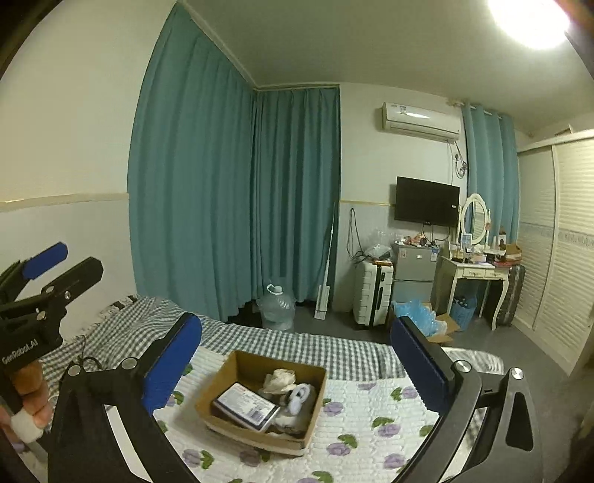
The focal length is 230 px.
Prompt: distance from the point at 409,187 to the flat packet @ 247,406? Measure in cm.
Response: 215.0 centimetres

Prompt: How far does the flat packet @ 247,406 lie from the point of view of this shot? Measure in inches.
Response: 14.5 inches

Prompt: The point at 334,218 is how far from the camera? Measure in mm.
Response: 2210 millimetres

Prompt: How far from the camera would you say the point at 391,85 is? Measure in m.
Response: 1.792 metres

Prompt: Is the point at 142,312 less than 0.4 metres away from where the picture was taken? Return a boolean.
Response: False

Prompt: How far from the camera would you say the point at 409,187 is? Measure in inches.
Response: 76.1 inches

